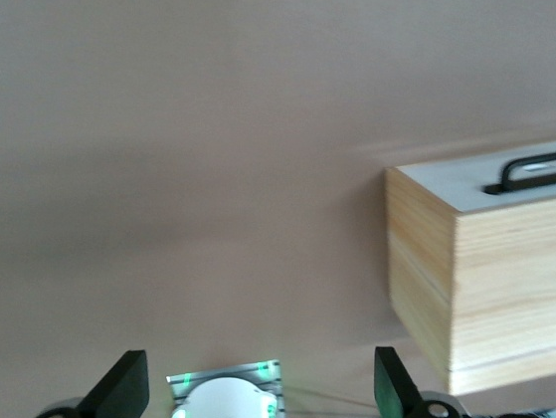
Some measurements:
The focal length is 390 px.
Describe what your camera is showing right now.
A light wooden box with a pale top and a black handle sits at the right on a plain greyish-brown surface, with my dark gripper fingers and a white rounded object with a green glow along the bottom edge.
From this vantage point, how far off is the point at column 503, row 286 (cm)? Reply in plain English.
The point at column 503, row 286 is at a depth of 44.0 centimeters.
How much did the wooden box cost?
I can't tell from the photo.
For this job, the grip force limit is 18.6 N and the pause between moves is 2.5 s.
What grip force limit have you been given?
My grip force limit is 18.6 N.
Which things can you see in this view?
I can see a light wooden box with a black handle, a white rounded object with green light on it, two dark gripper fingers and a plain greyish-brown surface.
